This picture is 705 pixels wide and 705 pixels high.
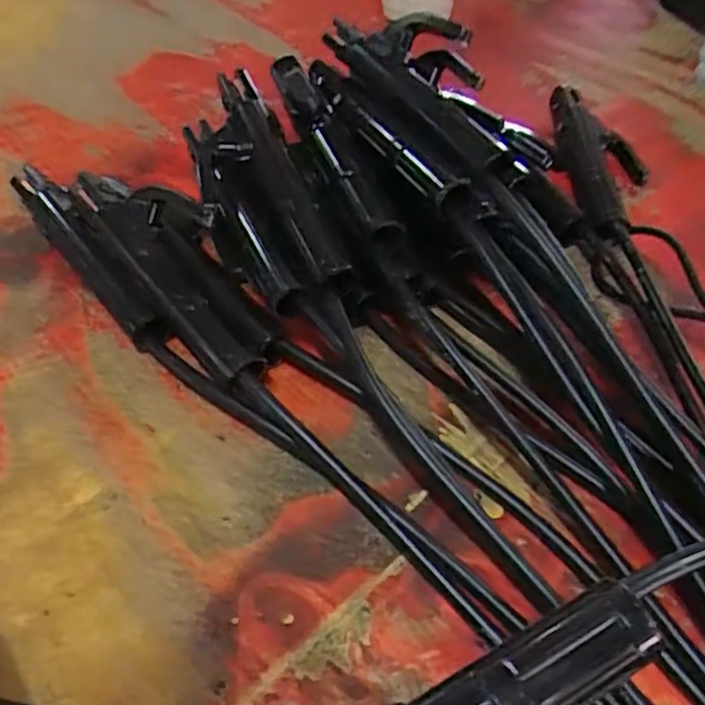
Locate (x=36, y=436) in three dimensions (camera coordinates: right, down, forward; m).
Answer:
(-0.183, 0.049, 0.387)

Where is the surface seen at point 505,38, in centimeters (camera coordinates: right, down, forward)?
(17.1, -35.1, 73.9)

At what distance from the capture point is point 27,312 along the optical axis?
0.45 meters

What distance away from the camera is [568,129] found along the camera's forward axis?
0.58 meters

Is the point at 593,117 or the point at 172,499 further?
the point at 593,117

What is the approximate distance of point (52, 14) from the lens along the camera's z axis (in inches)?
27.34

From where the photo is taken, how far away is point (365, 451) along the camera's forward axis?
390 mm

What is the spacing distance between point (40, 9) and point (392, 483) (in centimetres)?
64.3

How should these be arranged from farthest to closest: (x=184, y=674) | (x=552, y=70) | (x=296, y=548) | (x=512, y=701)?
(x=552, y=70), (x=296, y=548), (x=184, y=674), (x=512, y=701)

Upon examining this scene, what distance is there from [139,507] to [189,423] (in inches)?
2.24

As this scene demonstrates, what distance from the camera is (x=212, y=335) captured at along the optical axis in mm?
390

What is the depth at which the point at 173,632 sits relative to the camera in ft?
1.06

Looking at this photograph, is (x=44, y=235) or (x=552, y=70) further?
(x=552, y=70)

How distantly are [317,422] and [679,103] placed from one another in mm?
515

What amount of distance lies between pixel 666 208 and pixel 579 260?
0.11 m

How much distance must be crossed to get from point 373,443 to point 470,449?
0.06 meters

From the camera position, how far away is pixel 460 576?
346 mm

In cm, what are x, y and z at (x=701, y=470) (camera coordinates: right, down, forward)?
(20.0, 6.8, 37.9)

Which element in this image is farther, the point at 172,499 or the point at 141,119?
the point at 141,119

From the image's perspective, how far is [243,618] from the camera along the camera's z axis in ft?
1.08

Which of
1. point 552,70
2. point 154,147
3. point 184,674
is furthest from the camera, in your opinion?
point 552,70

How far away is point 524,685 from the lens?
21.8 cm

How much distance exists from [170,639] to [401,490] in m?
0.14
